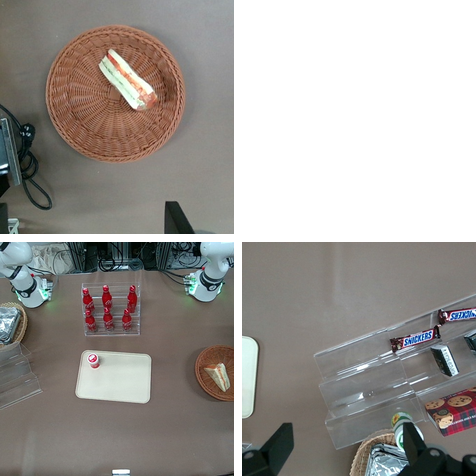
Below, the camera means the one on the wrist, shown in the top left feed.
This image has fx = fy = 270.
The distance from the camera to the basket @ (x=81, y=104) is 61.9 cm.
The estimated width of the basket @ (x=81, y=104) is 29.1 cm.
